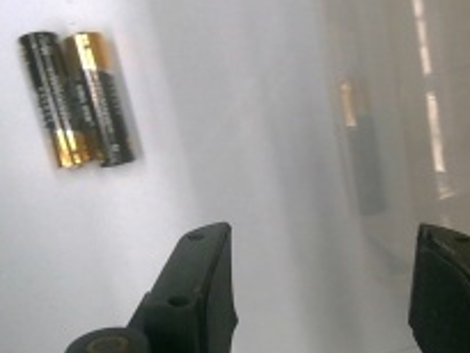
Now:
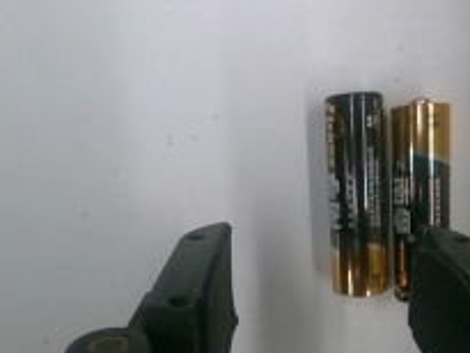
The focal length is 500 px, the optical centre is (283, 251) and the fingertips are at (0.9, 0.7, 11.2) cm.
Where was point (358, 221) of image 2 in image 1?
[57, 117]
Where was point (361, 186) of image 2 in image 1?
[52, 94]
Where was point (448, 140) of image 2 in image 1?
[104, 57]
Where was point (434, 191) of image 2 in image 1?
[95, 90]
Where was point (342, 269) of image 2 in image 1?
[56, 152]
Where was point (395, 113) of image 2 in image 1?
[66, 43]
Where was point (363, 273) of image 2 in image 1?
[68, 151]
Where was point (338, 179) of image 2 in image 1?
[36, 92]
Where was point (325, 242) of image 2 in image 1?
[43, 138]
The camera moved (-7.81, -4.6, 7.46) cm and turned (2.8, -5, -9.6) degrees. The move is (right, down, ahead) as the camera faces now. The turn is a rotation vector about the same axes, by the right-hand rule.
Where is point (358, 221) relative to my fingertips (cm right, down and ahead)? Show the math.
In image 1: (57, 117)
Lens distortion: small
Without the rotation = (57, 117) rotated by (-2.8, 5, 9.6) degrees = (132, 116)
Parallax in x = 132 - 358 = -226 px
Pixels from centre = 132 - 283 = -151 px
Depth = (focal length × move right - pixels from centre × move ahead) / parallax = (500 × (-7.81) - (-151) × 7.46) / (-226) = (-3905 - (-1126.46)) / (-226) = -2778.54 / (-226) = 12.3 cm
Right of the camera = (x - centre x) × depth / focal length = (358 - 283) × 12.3 / 500 = 1.8 cm
Down from the camera = (y - centre y) × depth / focal length = (221 - 251) × 12.3 / 500 = -0.7 cm
Offset = (right, down, depth) - fingertips = (1.8, -0.7, 12.3) - (0.9, 0.7, 11.2) = (0.9, -1.4, 1.1) cm
Is that point where the fingertips would close? maybe
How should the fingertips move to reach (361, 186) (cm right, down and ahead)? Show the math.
In image 1: (52, 94)
Lens distortion: small
Without the rotation = (52, 94) rotated by (-2.8, 5, 9.6) degrees = (131, 94)
Parallax in x = 131 - 361 = -230 px
Pixels from centre = 131 - 283 = -152 px
Depth = (focal length × move right - pixels from centre × move ahead) / parallax = (500 × (-7.81) - (-152) × 7.46) / (-230) = (-3905 - (-1133.92)) / (-230) = -2771.08 / (-230) = 12.0 cm
Right of the camera = (x - centre x) × depth / focal length = (361 - 283) × 12.0 / 500 = 1.9 cm
Down from the camera = (y - centre y) × depth / focal length = (186 - 251) × 12.0 / 500 = -1.6 cm
Offset = (right, down, depth) - fingertips = (1.9, -1.6, 12.0) - (0.9, 0.7, 11.2) = (1.0, -2.3, 0.8) cm
Is that point where the fingertips would close? no
